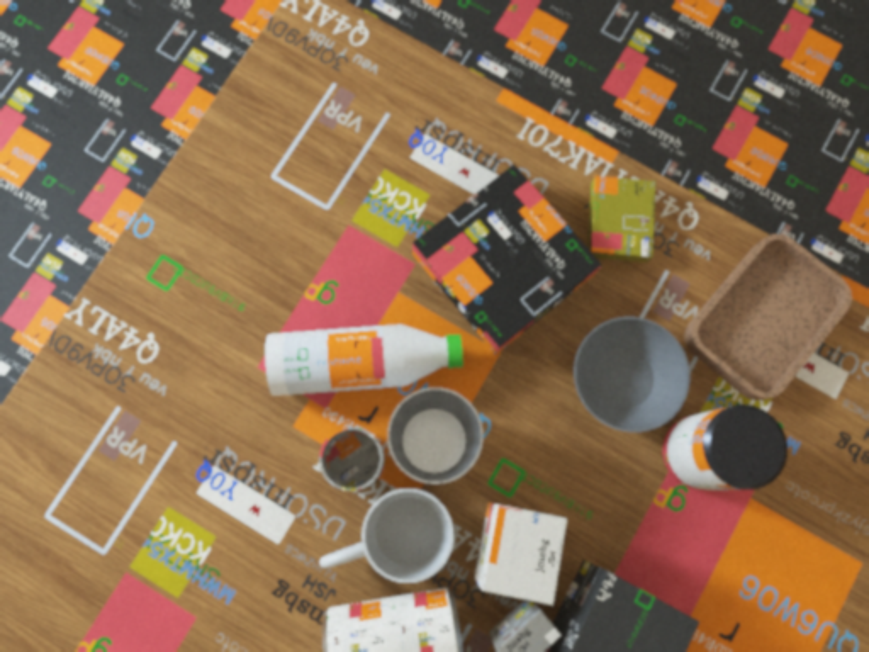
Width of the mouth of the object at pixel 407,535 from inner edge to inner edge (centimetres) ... 7.1
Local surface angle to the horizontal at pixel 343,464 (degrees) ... 0
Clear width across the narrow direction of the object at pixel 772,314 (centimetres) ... 8.9
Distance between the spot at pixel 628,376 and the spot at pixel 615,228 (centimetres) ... 13.8
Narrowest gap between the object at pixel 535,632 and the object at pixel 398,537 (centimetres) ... 7.3
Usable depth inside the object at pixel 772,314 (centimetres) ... 1.7
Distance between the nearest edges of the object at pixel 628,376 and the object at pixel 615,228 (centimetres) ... 6.3
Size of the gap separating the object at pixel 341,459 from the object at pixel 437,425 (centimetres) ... 1.1
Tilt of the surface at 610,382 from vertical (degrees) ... 90
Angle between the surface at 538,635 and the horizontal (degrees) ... 0
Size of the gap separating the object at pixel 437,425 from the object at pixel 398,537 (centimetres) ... 0.9
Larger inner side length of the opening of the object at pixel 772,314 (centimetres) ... 13.0
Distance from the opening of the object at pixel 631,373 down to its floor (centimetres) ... 3.2
